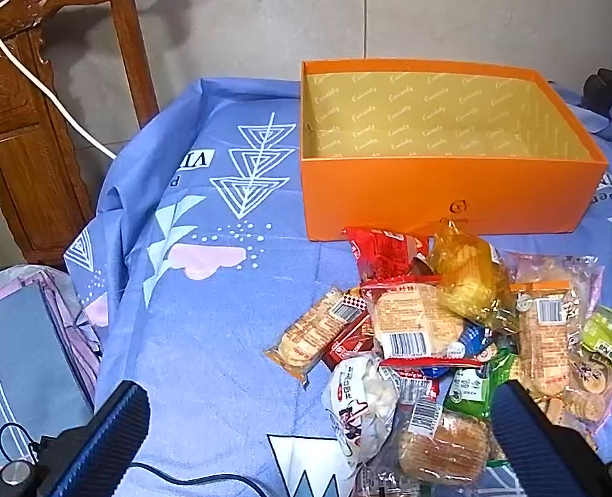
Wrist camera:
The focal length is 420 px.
> camera to the spot at pixel (272, 93) distance pls
~64.9 cm
> How far away from the viewer does the spot at pixel (466, 118) sit?
~56.9 cm
> which one closer to camera, the spot at pixel (600, 156) or the spot at pixel (579, 444)?
The spot at pixel (579, 444)
> Estimate depth: the spot at pixel (320, 233).
~45.4 cm
> Where along the depth axis is the spot at pixel (607, 223), counting from the camera?
~44.2 cm
